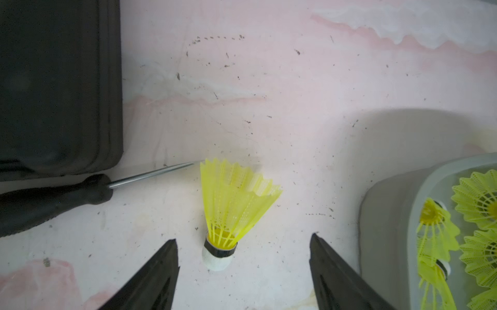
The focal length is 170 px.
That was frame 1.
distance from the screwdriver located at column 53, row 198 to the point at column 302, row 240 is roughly 201 mm
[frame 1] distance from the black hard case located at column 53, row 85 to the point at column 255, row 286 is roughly 195 mm
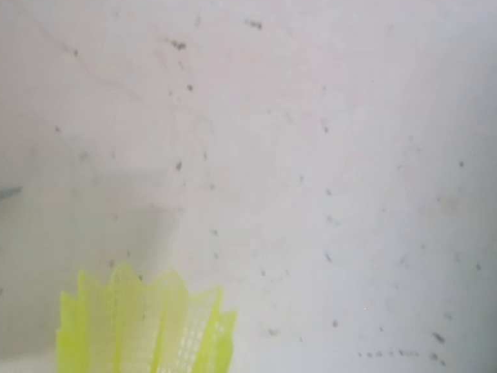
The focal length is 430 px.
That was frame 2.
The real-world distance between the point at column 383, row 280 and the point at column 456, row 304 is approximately 29 mm.
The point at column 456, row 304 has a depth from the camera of 163 mm.
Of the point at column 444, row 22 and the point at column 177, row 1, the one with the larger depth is the point at column 444, row 22.
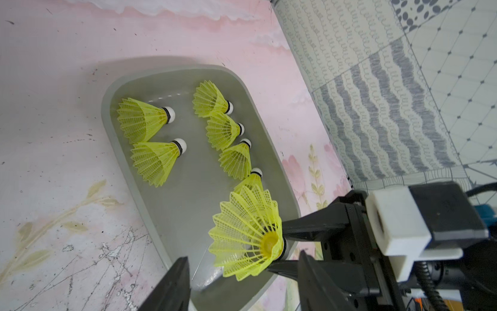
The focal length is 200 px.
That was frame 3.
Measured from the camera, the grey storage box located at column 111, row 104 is 247 mm away.
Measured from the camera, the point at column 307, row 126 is 614 mm away.
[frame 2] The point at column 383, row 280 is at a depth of 150 mm.
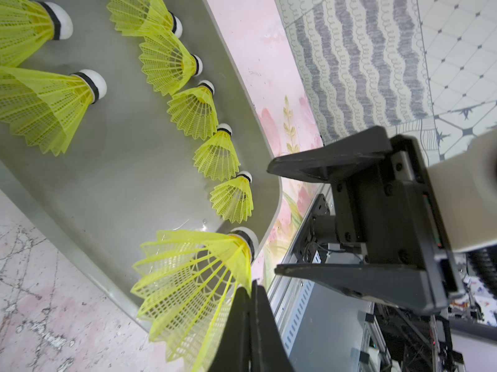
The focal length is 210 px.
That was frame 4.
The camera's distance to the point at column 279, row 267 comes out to 129 mm.
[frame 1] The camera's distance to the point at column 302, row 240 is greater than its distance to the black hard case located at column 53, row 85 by 87 mm.
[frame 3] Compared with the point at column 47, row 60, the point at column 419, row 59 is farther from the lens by 260 mm.
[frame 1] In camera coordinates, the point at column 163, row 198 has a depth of 149 mm.
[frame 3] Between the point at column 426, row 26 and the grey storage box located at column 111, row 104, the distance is 695 mm.
